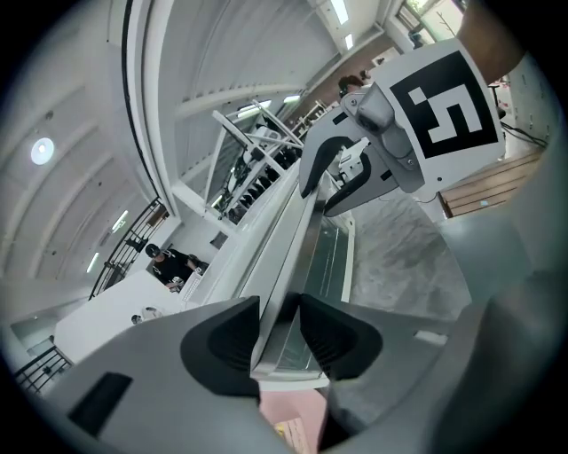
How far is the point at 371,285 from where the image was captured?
0.834ft

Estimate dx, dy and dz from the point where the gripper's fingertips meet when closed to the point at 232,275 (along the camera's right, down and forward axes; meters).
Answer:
(-0.065, 0.000, 0.033)

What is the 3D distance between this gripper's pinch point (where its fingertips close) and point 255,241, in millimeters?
80

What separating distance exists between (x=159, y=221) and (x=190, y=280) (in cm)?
378.9

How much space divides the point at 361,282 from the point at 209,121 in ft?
9.924

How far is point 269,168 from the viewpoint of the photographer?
182.4 centimetres

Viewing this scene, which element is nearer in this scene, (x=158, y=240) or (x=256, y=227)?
(x=256, y=227)

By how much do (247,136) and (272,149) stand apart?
0.908ft

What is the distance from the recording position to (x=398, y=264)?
0.232 m

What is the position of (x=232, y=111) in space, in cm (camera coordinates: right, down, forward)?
(-101.1, -239.7, 213.1)

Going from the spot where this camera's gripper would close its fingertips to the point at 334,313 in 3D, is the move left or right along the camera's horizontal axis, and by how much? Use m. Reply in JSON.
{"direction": "right", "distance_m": 0.019}

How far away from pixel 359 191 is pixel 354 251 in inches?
10.68

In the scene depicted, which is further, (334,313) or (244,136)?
(244,136)

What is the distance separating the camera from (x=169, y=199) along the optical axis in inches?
104.17

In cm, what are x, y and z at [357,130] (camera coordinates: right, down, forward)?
(6.6, -8.7, 9.5)

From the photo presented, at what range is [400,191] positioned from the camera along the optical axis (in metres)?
0.328

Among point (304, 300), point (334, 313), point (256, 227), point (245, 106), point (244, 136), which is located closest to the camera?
point (334, 313)

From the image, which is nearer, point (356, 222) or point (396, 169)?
point (396, 169)

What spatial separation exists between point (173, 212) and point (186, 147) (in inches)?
90.83

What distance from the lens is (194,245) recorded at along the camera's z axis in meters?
4.444

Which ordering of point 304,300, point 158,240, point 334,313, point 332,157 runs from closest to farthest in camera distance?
point 334,313 → point 304,300 → point 332,157 → point 158,240

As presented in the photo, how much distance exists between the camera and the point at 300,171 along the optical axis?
0.517 feet

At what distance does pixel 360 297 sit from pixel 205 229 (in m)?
5.507

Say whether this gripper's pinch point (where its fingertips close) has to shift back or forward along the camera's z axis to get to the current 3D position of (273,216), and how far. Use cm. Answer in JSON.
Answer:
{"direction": "forward", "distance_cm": 8.4}

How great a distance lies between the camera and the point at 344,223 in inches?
13.58

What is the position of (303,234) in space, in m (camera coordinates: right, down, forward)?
(0.019, 0.006, 0.125)

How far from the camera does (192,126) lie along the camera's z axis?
161.8cm
